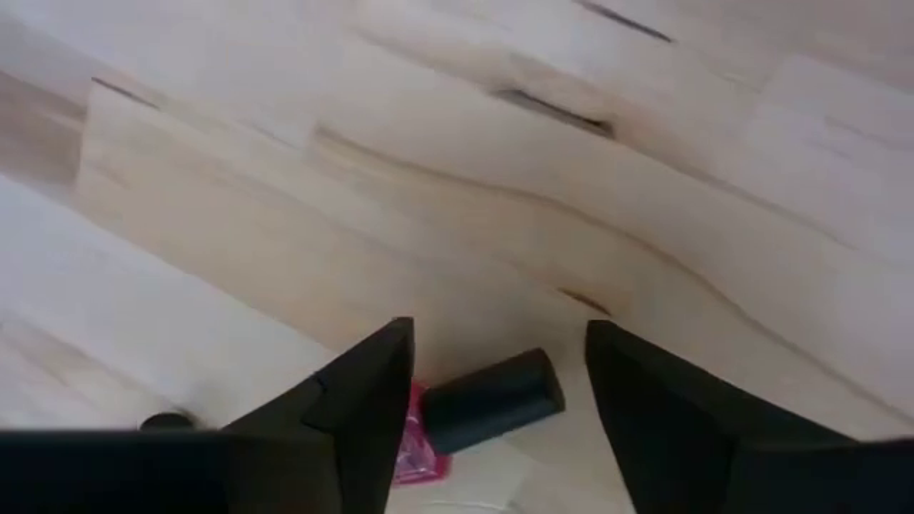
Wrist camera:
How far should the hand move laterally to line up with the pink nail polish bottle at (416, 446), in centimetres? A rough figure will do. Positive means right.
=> -2
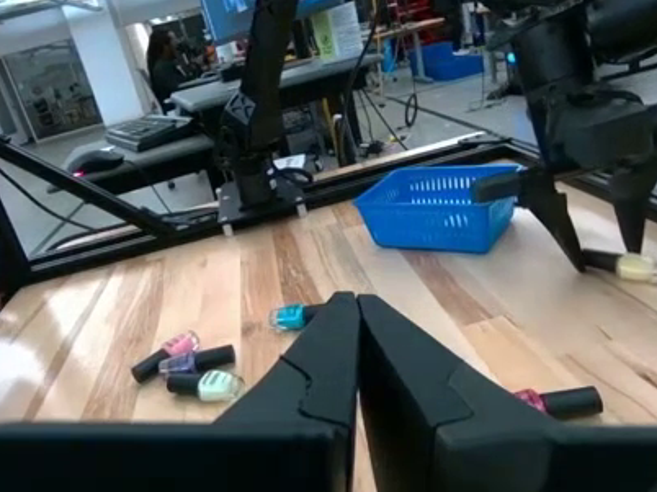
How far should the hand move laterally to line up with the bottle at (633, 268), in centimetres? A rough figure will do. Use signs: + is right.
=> 25
